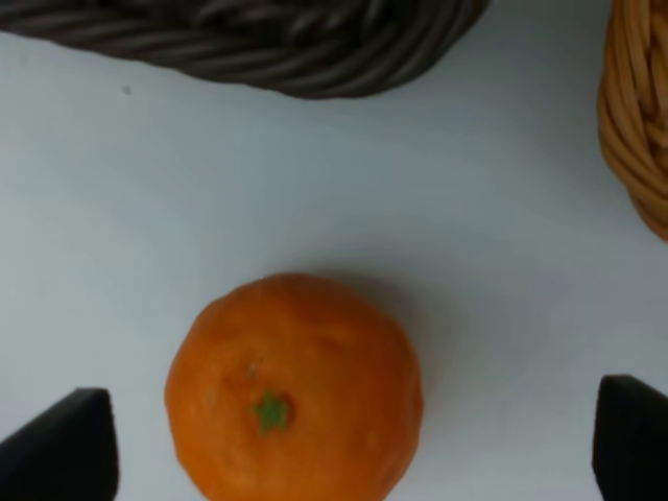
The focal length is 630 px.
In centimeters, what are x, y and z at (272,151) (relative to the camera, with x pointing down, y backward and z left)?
(-3.6, -22.3, 2.1)

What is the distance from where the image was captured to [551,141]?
0.21 meters

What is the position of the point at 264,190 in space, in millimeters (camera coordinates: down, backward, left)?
(-23, -223, 24)

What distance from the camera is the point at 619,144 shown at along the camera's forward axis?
14.3 cm

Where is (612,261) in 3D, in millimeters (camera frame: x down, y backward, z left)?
(2, -208, -92)

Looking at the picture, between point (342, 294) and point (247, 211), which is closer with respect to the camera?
point (342, 294)

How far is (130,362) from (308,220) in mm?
81

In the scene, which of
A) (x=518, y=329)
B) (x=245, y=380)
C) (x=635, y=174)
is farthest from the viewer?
(x=518, y=329)

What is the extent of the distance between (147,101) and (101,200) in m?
0.04

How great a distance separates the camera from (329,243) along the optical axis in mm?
219

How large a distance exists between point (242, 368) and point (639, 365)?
12.9cm

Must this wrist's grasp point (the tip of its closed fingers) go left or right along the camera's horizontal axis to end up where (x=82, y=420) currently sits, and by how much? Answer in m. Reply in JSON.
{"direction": "left", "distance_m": 0.046}

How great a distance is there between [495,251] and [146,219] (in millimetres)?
123

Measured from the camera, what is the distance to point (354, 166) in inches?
8.62

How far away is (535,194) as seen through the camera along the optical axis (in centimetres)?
21.2

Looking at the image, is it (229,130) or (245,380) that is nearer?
(245,380)

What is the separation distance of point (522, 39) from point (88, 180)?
16.0cm

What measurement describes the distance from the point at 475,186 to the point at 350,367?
8.4 cm

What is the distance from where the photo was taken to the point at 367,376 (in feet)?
0.55

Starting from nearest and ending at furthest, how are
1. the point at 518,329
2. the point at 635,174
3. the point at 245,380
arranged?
the point at 635,174, the point at 245,380, the point at 518,329

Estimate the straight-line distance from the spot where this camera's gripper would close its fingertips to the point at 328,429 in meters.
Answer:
0.05

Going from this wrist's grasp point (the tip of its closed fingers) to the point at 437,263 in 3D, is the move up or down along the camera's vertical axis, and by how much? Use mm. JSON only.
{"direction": "up", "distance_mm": 28}

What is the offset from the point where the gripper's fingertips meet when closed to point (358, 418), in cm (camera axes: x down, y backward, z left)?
(1.2, -4.4, -0.2)

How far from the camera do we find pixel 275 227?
0.22m

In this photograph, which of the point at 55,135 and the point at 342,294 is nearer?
the point at 342,294

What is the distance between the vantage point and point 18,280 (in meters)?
0.23

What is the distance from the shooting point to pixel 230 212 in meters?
0.22
